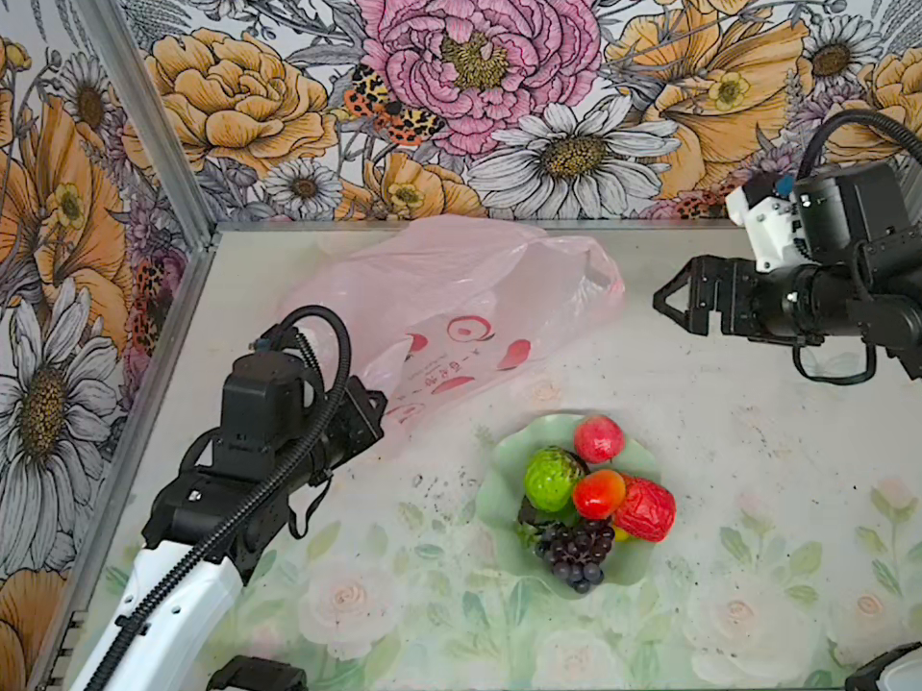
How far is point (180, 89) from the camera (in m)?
1.085
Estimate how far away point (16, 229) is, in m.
0.824
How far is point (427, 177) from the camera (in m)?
1.222
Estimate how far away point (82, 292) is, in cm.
94.5
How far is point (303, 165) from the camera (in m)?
1.200
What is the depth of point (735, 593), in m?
0.858
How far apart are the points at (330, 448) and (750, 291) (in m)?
0.393
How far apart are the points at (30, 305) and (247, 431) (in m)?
0.462
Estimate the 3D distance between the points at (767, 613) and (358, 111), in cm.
88.4
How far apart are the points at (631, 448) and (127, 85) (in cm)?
86.2
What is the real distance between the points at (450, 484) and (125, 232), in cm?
59.7
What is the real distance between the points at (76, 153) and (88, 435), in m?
0.368
